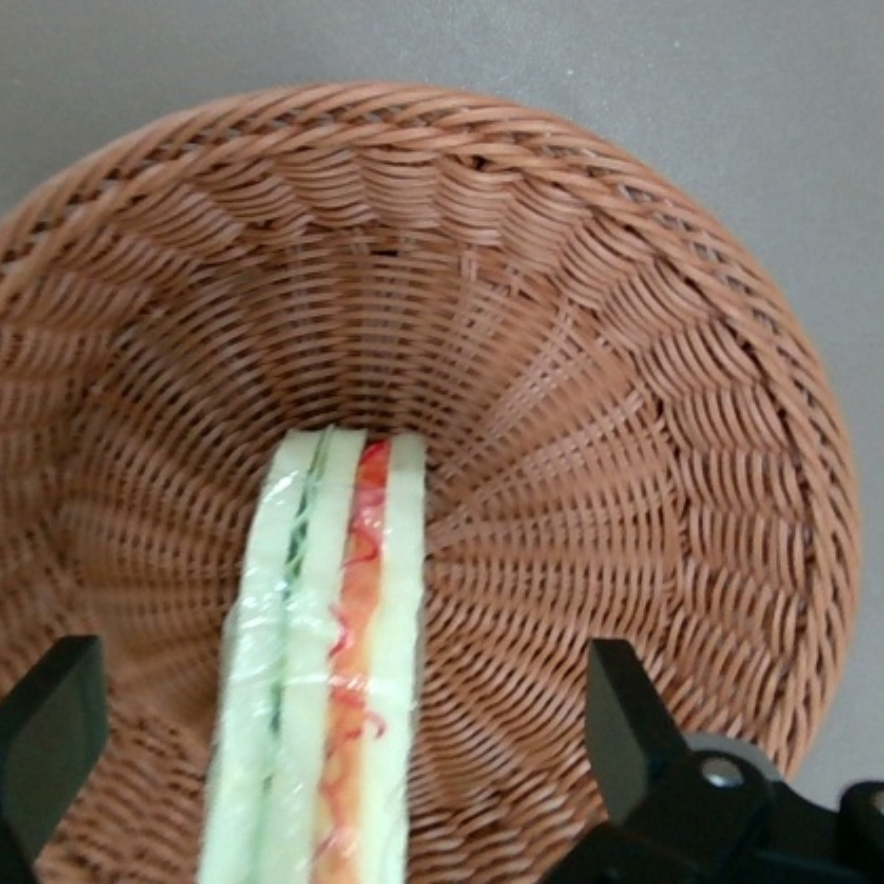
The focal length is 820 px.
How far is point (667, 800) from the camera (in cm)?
9.9
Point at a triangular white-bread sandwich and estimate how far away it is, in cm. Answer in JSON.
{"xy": [306, 788], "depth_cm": 20.3}
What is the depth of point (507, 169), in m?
0.223
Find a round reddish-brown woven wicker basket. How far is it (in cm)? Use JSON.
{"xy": [452, 266], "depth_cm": 26.3}
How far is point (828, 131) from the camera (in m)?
0.261
